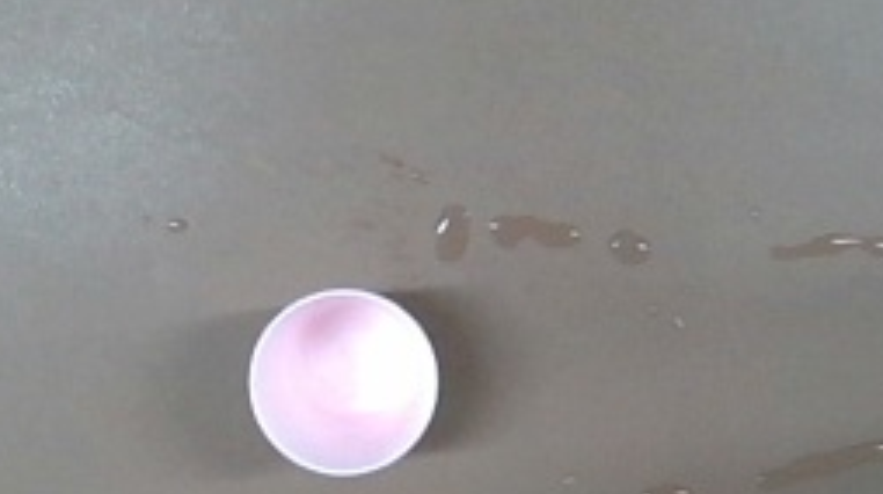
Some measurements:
Measured across, the pink cup comes to 0.08 m.
